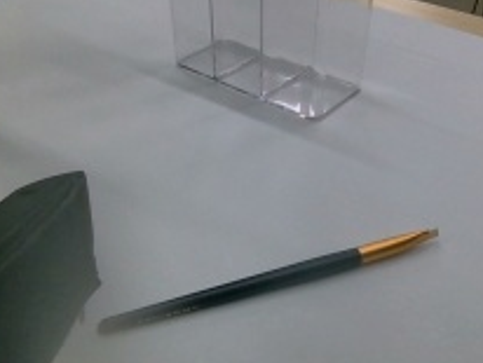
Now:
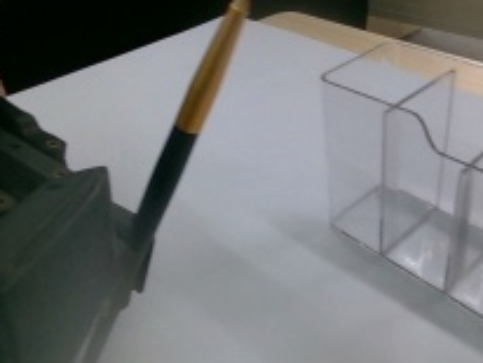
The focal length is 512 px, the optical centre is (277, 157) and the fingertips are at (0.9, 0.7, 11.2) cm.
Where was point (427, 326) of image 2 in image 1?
[244, 118]
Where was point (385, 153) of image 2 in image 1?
[212, 4]
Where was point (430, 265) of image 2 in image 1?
[250, 79]
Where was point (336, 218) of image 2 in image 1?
[181, 60]
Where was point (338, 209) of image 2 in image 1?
[183, 55]
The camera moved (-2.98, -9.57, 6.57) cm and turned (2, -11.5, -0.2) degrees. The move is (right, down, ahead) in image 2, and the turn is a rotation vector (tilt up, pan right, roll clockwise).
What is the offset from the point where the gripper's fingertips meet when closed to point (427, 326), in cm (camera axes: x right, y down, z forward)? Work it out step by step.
Same point in image 1: (244, 118)
Lens distortion: small
Without the rotation = (244, 118) rotated by (-2, 11.5, 0.2) degrees = (347, 136)
Shift in y = 136 - 326 = -190 px
Pixels from centre = 136 - 157 = -21 px
Depth = (focal length × move down - pixels from centre × move ahead) / shift = (512 × (-9.57) - (-21) × 6.57) / (-190) = (-4899.84 - (-137.97)) / (-190) = -4761.87 / (-190) = 25.1 cm
Right of the camera = (x - centre x) × depth / focal length = (427 - 277) × 25.1 / 512 = 7.4 cm
Down from the camera = (y - centre y) × depth / focal length = (326 - 157) × 25.1 / 512 = 8.3 cm
Offset = (right, down, depth) - fingertips = (7.4, 8.3, 25.1) - (0.9, 0.7, 11.2) = (6.5, 7.6, 13.9) cm
Between the fingers? no
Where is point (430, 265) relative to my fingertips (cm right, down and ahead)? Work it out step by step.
Same point in image 1: (250, 79)
Lens distortion: small
Without the rotation = (250, 79) rotated by (-2, 11.5, 0.2) degrees = (353, 97)
Shift in y = 97 - 265 = -168 px
Pixels from centre = 97 - 157 = -60 px
Depth = (focal length × move down - pixels from centre × move ahead) / shift = (512 × (-9.57) - (-60) × 6.57) / (-168) = (-4899.84 - (-394.2)) / (-168) = -4505.64 / (-168) = 26.8 cm
Right of the camera = (x - centre x) × depth / focal length = (430 - 277) × 26.8 / 512 = 8.0 cm
Down from the camera = (y - centre y) × depth / focal length = (265 - 157) × 26.8 / 512 = 5.7 cm
Offset = (right, down, depth) - fingertips = (8.0, 5.7, 26.8) - (0.9, 0.7, 11.2) = (7.1, 5.0, 15.6) cm
Between the fingers? no
